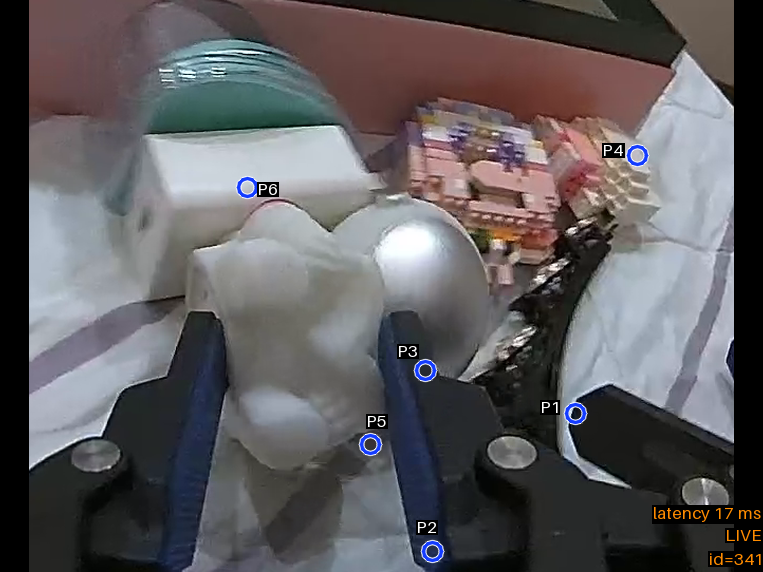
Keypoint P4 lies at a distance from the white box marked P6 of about 15.6 cm.
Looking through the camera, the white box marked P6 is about 13.2 cm away.
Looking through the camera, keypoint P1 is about 14.8 cm away.
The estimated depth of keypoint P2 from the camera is 7.7 cm.
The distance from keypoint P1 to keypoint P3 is 5.9 cm.
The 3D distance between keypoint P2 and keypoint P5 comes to 7.3 cm.
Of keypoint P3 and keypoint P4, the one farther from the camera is keypoint P4.
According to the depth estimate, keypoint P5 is 14.9 cm from the camera.
